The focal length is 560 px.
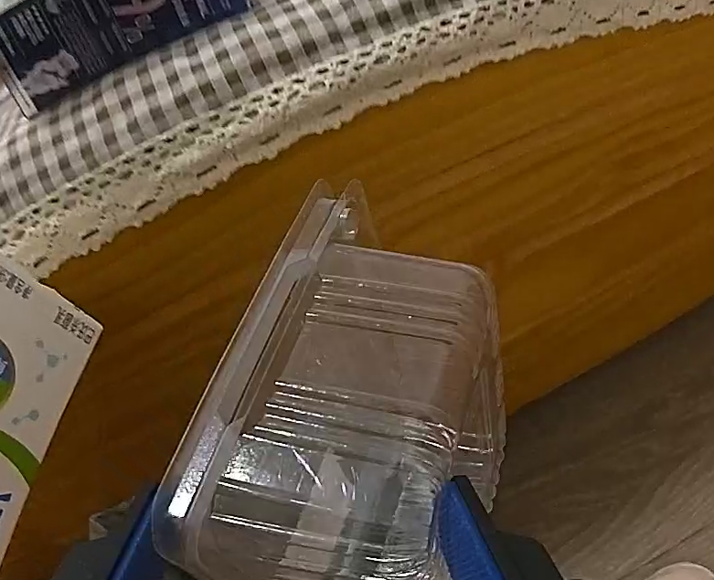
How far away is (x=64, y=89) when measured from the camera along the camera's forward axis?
0.810 feet

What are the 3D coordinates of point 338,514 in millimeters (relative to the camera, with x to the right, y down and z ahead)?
(-3, 43, 102)

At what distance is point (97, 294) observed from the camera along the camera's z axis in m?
0.27

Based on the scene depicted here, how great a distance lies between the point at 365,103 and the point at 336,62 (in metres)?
0.02

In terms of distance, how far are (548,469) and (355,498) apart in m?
0.45

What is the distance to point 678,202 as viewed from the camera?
1.248 ft

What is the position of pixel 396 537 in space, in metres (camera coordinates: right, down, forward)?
(0.009, 0.049, 0.105)

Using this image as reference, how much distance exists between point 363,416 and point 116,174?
0.18 m

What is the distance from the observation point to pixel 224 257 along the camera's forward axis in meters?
0.28

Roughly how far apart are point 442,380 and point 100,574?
81 mm

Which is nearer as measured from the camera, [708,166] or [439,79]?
[439,79]

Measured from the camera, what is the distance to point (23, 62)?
0.23 meters

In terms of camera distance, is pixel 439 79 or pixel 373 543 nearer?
pixel 373 543

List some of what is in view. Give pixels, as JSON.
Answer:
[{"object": "clear plastic clamshell box", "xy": [348, 398]}]

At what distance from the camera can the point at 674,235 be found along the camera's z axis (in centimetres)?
40.5

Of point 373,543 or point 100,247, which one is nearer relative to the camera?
point 373,543

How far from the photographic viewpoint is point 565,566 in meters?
0.43

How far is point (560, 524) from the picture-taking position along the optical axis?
457 millimetres
